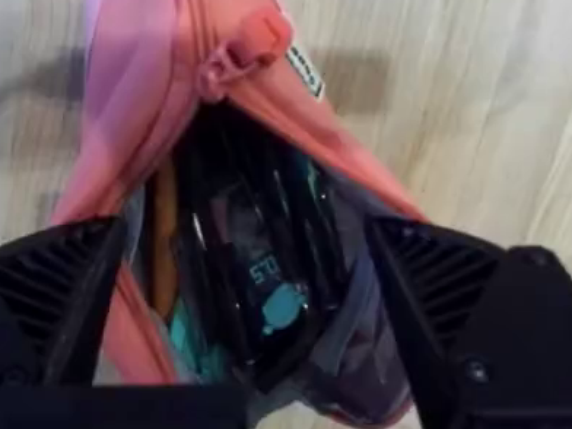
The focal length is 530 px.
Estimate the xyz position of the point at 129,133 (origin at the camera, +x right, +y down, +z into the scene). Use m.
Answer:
(-0.058, -0.030, 0.191)

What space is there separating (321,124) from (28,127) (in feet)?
0.450

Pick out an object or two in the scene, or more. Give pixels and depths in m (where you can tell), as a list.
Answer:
- small white label (304, 75)
- yellow-tan pen (162, 231): 0.234 m

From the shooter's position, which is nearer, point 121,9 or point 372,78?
point 121,9

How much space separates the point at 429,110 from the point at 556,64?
7.0cm

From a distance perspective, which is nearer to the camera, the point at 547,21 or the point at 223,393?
the point at 223,393

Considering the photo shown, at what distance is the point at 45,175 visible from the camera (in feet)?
0.805

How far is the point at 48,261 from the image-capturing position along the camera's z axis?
148mm

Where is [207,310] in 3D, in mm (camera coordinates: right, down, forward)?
(-36, 44, 248)

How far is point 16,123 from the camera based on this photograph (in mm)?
235

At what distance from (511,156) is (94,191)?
0.217 metres

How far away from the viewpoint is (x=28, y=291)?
0.137 m

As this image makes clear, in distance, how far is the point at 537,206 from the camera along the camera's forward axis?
30.6cm

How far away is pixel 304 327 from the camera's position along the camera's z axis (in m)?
0.266

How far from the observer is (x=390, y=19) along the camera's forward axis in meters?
0.257

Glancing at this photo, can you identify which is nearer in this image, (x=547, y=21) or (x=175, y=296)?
(x=175, y=296)

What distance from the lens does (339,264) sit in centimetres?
25.9

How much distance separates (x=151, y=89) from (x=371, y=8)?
121mm
